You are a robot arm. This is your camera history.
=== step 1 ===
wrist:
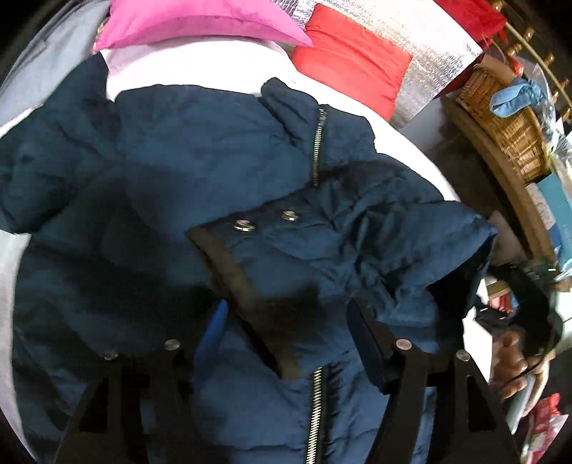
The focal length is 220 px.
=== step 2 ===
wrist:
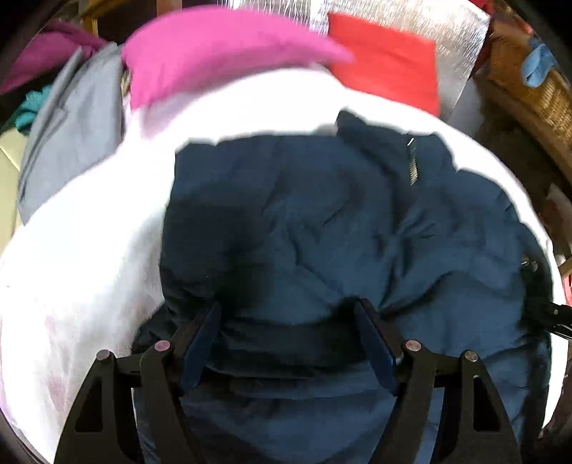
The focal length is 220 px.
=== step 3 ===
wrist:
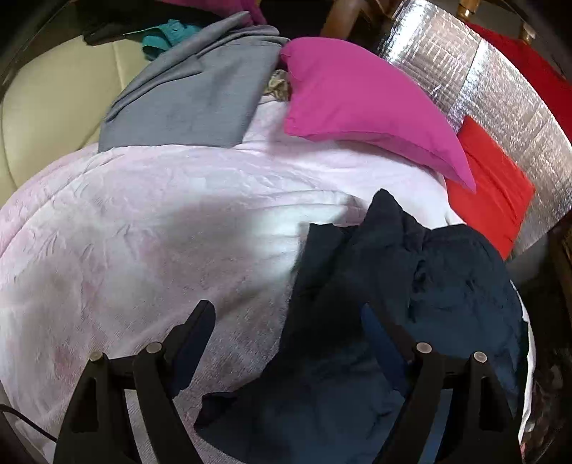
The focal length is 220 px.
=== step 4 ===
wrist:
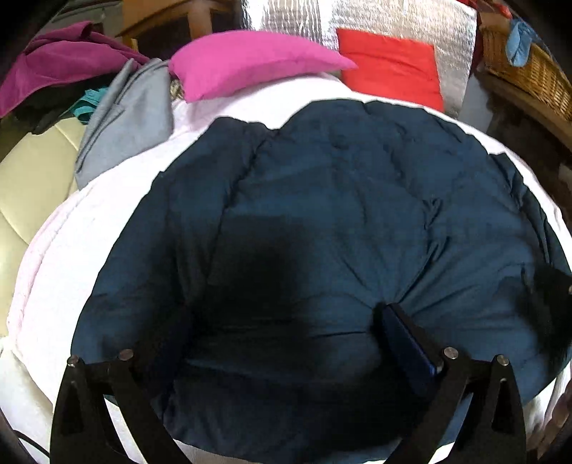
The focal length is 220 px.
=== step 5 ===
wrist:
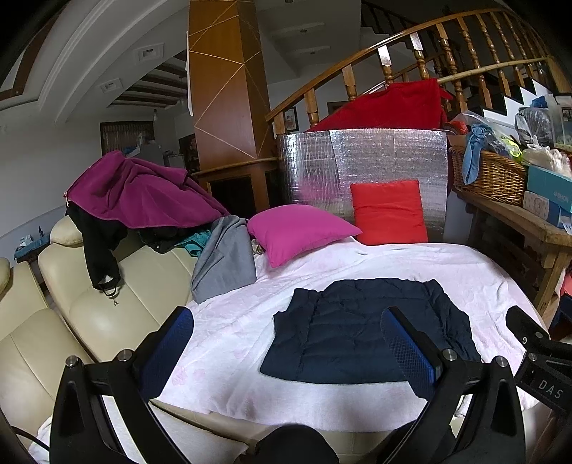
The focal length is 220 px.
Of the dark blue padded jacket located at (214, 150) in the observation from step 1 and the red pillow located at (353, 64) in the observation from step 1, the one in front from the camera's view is the dark blue padded jacket.
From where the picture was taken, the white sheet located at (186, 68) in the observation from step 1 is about 24.1 cm away.
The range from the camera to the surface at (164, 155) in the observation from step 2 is 26.4 cm.
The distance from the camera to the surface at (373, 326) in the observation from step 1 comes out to 8.3 cm.
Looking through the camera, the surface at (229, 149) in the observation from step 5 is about 106.4 cm away.
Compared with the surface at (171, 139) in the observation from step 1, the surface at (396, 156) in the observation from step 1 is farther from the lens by 24.9 cm.
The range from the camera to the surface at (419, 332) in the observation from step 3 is 14.0 cm.
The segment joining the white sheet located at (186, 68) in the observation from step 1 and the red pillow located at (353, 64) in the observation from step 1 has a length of 49.6 cm.
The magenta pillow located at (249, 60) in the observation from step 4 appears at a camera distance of 31.2 cm.
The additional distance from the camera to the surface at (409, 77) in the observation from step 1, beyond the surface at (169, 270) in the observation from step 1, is 43.2 cm.
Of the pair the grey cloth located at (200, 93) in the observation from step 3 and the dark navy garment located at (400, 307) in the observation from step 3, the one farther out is the grey cloth.
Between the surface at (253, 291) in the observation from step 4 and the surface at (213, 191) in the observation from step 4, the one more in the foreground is the surface at (253, 291) in the observation from step 4.
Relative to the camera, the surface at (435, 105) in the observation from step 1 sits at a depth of 62.6 cm.
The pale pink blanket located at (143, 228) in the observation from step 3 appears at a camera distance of 18.4 cm.
